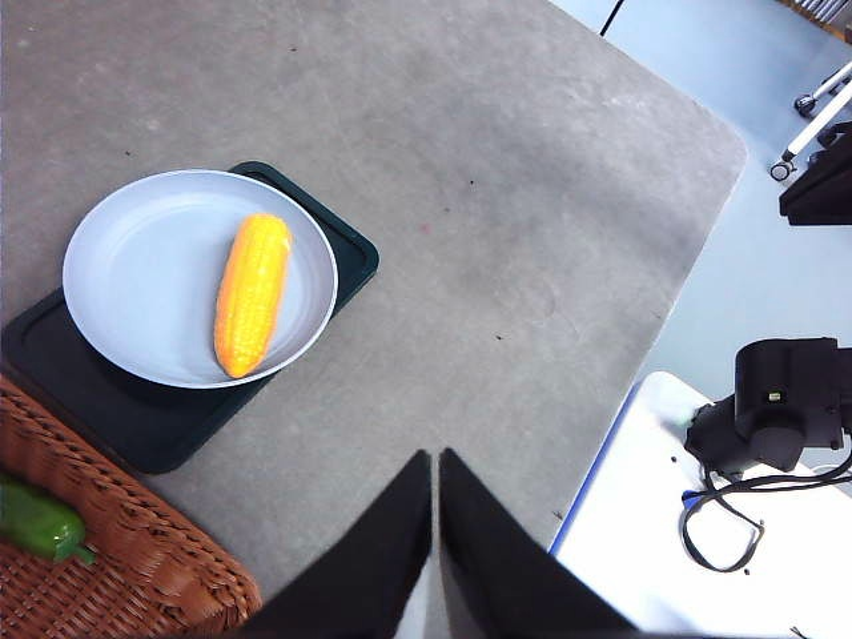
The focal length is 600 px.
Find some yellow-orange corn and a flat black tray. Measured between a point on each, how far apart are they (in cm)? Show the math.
Yellow-orange corn: pixel (250, 296), depth ≈ 47.0 cm
Flat black tray: pixel (148, 426), depth ≈ 43.6 cm
Gap in the image plane ≈ 11.4 cm
Depth gap = 47.0 - 43.6 = 3.4 cm
Distance = √(gap in the image plane² + depth gap²) = √(11.4² + 3.4²) = 11.9 cm
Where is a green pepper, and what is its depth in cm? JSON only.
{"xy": [39, 522], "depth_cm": 35.3}
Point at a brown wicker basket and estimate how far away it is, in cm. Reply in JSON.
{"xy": [93, 559], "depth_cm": 38.0}
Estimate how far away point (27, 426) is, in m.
0.36
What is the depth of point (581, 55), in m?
0.84
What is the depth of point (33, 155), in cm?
52.7
